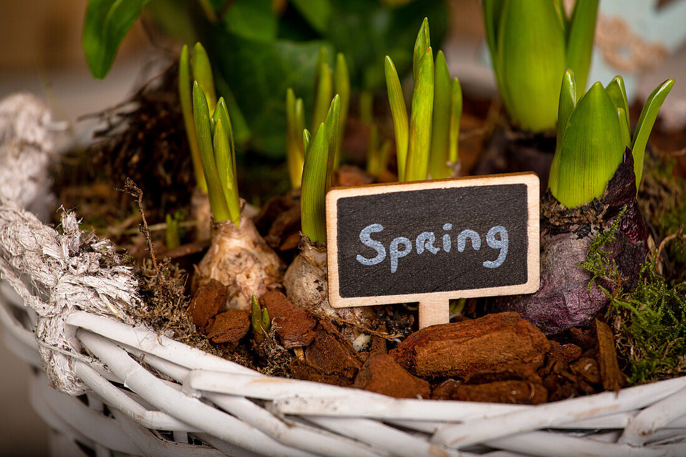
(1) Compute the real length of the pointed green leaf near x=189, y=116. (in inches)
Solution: 2.4 inches
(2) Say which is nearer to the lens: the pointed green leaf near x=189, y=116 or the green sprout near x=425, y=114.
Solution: the green sprout
